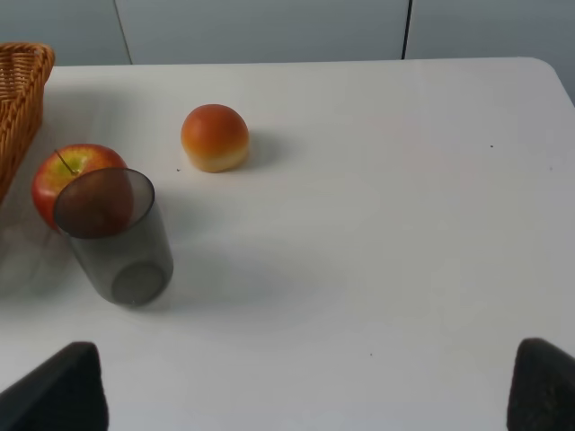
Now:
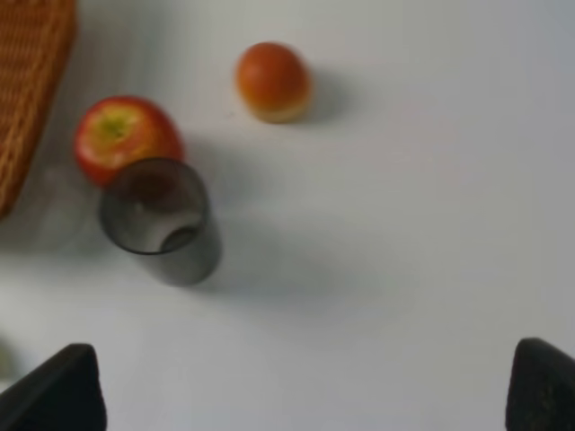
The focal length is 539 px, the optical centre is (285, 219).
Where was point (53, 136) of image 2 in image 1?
[13, 203]
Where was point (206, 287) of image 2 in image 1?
[160, 308]
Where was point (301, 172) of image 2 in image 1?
[246, 206]
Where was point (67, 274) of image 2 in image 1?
[21, 312]
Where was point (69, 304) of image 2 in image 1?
[22, 339]
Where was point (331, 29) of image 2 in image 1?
[264, 104]
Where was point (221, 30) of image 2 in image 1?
[169, 114]
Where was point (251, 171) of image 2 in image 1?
[200, 210]
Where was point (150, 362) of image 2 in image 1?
[104, 380]
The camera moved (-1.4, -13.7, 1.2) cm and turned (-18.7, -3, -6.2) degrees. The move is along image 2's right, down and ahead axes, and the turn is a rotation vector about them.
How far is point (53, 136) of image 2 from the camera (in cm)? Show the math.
Match in image 1: (13, 203)
Lens distortion: small
Without the rotation = (13, 203) rotated by (18.7, 3, 6.2) degrees = (42, -9)
Disparity in y = -9 − 136 = -145 px
Pixels from centre = -9 − 219 = -228 px
Depth = (focal length × move down − pixels from centre × move ahead) / disparity = (539 × (-13.7) − (-228) × 1.2) / (-145) = (-7384.3 − (-273.6)) / (-145) = -7110.7 / (-145) = 49.0 cm
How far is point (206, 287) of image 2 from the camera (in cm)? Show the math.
Match in image 1: (160, 308)
Lens distortion: small
Without the rotation = (160, 308) rotated by (18.7, 3, 6.2) degrees = (190, 118)
Disparity in y = 118 − 287 = -169 px
Pixels from centre = 118 − 219 = -101 px
Depth = (focal length × move down − pixels from centre × move ahead) / disparity = (539 × (-13.7) − (-101) × 1.2) / (-169) = (-7384.3 − (-121.2)) / (-169) = -7263.1 / (-169) = 43.0 cm
